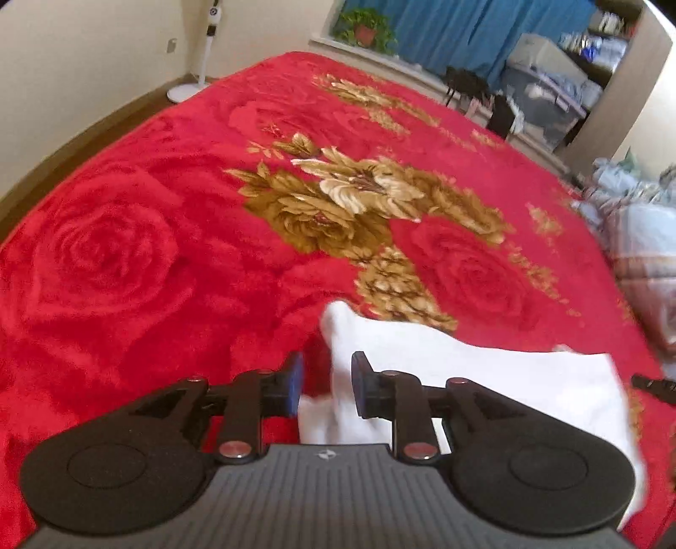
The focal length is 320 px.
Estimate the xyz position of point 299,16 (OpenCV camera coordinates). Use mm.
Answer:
(-174, -1550, 1341)

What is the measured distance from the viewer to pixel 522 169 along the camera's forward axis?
3.568 feet

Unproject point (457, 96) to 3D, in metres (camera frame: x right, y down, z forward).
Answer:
(0.809, -1.177, 1.620)

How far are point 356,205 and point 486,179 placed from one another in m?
0.525

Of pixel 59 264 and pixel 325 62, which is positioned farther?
pixel 325 62

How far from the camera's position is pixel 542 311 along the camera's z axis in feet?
1.345

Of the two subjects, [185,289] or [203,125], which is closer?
[185,289]

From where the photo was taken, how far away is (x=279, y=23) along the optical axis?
136.8cm

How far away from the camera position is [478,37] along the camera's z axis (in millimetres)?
1682

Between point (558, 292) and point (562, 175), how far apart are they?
1.995 m

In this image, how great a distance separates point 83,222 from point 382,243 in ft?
1.089

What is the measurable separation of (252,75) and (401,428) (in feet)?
2.877

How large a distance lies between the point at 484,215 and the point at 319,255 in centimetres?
40.6

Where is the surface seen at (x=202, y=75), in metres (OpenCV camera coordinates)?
(-0.777, -1.262, 1.507)

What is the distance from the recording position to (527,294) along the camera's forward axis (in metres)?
0.424

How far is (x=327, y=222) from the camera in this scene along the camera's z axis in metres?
0.357

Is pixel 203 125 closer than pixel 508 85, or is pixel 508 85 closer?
pixel 203 125

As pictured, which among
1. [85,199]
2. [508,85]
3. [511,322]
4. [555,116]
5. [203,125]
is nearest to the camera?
[85,199]

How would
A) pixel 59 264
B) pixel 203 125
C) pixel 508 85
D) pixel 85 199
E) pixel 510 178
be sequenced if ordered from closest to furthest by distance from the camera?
pixel 59 264 → pixel 85 199 → pixel 203 125 → pixel 510 178 → pixel 508 85

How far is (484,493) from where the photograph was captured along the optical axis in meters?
0.043

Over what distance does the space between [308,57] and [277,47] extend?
27.51 inches

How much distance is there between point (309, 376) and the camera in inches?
8.71

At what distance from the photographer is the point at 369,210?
1.337 ft
